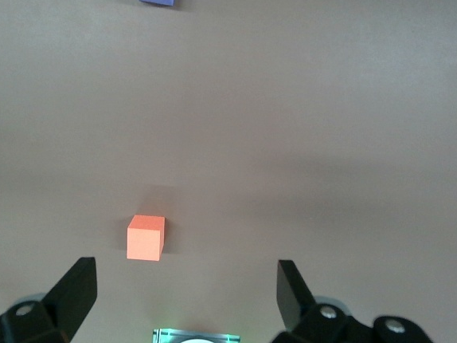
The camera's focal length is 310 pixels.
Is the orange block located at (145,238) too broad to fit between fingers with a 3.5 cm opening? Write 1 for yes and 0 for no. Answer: 1
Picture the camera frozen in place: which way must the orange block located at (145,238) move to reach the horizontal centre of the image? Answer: Right.
